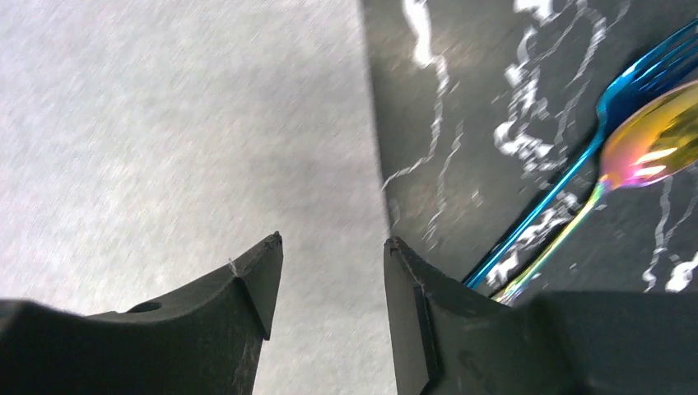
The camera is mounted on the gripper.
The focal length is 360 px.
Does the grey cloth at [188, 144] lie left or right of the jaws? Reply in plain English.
I'm going with left.

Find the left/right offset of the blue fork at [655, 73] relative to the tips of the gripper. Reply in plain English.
About 15.9 centimetres right.

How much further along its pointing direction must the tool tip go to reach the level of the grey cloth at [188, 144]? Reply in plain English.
Around 6.5 centimetres forward.

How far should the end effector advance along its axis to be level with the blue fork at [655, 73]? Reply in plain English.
7.5 centimetres in the pointing direction.

